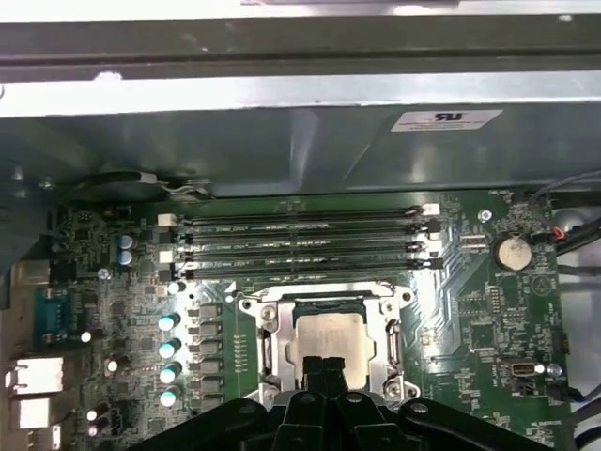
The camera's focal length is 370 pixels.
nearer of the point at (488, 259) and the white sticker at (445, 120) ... white sticker at (445, 120)
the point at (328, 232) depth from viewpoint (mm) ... 220
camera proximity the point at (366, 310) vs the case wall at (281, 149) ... case wall at (281, 149)
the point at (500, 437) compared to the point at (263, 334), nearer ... point at (500, 437)
